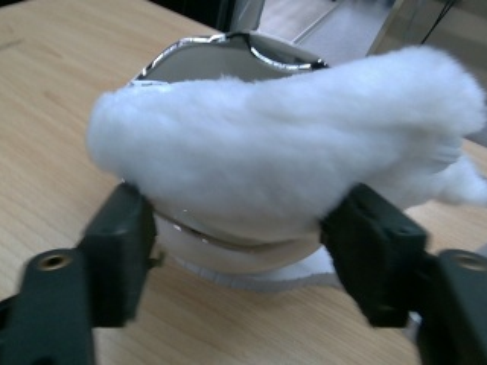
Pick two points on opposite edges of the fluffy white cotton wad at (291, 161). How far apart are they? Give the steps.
Actual span: about 4.5 cm
Edges: (280, 80), (302, 236)
Span in the image = sqrt((302 - 280)^2 + (236 - 80)^2) = 158 px
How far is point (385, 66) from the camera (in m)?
0.08
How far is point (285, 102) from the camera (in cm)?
8.2
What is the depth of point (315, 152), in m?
0.08
